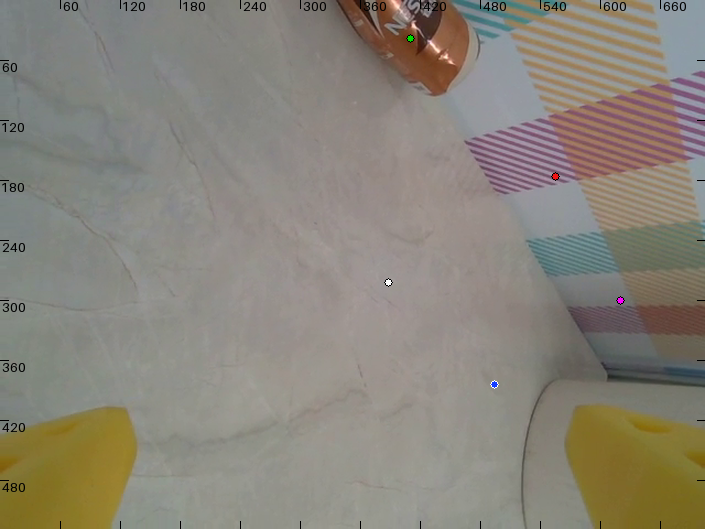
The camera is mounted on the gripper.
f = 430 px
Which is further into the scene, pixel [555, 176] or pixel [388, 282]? pixel [555, 176]
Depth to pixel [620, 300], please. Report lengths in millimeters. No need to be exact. 577
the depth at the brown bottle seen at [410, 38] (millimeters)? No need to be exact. 292
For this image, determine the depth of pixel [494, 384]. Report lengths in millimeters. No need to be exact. 442
